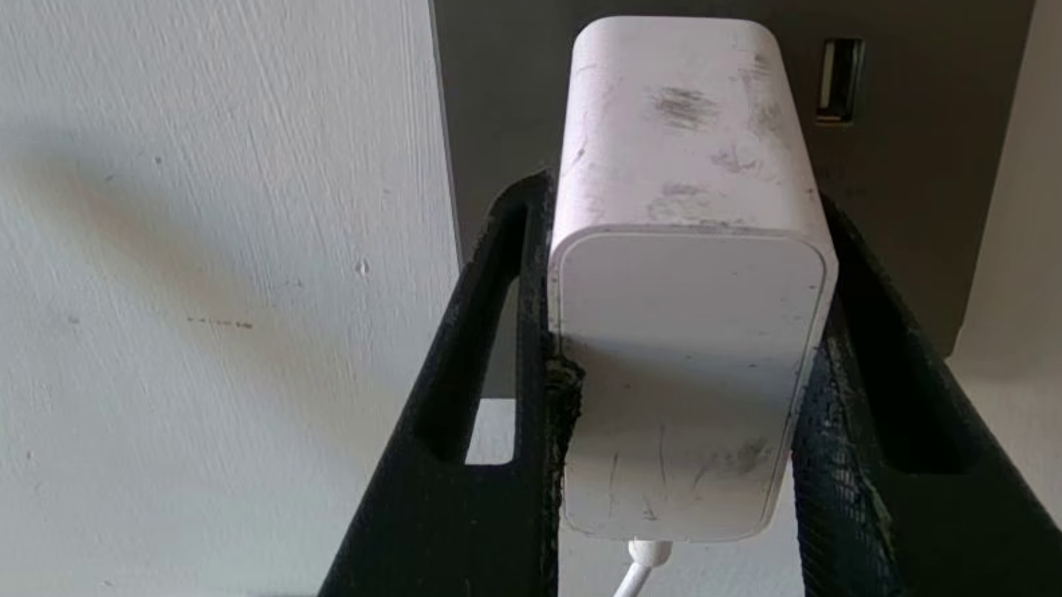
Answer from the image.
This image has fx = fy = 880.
Does the adapter at (688, 286) measure less than 2 in from side to side? True or false?
=> true
In terms of depth, which comes first from the camera: the wall socket at (936, 153) or the adapter at (688, 286)?
=> the adapter
Can you estimate how long the adapter at (688, 286) is?
=> 2.7 in
In the actual world, the wall socket at (936, 153) is how far from the adapter at (688, 286)?
=> 2.4 in
